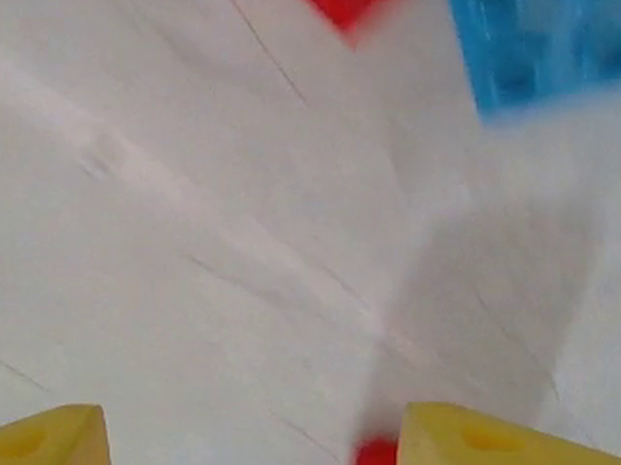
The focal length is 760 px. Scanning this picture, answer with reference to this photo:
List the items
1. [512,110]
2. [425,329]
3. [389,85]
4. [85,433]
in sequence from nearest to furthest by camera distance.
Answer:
[85,433] < [512,110] < [389,85] < [425,329]

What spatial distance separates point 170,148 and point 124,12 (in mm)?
34

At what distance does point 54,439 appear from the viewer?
80 mm

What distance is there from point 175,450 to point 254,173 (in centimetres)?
8.6

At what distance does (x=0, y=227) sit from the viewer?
0.635 feet

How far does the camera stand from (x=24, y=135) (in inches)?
7.16

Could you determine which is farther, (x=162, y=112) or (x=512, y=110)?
(x=162, y=112)

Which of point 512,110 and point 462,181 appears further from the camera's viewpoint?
point 462,181

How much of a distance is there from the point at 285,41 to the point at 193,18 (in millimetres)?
22

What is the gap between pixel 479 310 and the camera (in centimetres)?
18.4

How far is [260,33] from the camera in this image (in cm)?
16.4

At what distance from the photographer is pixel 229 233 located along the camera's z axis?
0.185 m

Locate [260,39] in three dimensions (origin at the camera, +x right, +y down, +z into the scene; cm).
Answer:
(-1.1, -4.3, 16.5)

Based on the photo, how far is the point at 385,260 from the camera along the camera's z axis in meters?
0.182

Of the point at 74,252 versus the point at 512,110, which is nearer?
the point at 512,110

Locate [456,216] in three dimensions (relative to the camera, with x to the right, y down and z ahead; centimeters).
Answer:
(3.3, -0.4, 17.5)

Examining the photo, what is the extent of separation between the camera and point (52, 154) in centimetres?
18.3

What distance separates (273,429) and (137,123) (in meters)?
0.089

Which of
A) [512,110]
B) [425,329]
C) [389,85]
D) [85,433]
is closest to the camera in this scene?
[85,433]

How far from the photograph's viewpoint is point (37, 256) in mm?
195

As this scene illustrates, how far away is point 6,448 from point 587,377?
0.477 ft

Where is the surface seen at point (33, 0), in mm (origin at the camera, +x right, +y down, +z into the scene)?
(-65, -54, 168)

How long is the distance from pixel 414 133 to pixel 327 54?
0.085 feet
